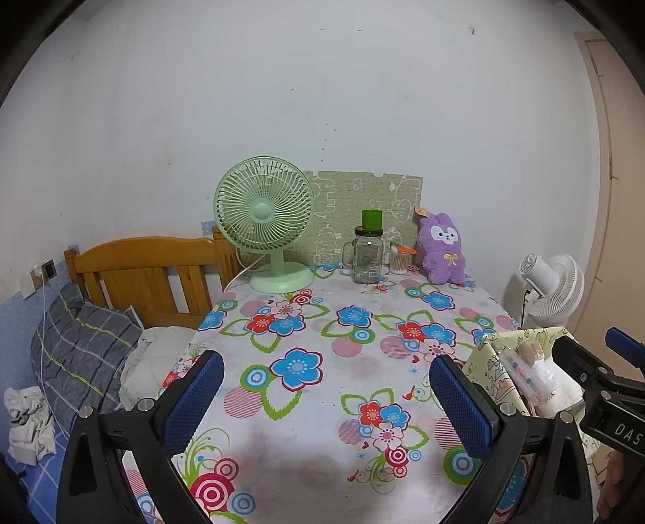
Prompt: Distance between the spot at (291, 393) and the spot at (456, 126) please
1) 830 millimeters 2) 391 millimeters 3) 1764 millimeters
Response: 1)

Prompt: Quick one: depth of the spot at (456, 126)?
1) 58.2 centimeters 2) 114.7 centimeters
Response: 1)

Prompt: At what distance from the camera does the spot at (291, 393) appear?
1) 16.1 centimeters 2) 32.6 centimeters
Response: 2)

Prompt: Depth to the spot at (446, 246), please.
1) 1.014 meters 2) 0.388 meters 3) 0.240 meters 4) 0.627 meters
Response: 4)

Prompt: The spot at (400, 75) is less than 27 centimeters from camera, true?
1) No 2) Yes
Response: 1)

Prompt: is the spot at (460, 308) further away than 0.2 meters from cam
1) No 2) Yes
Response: 2)

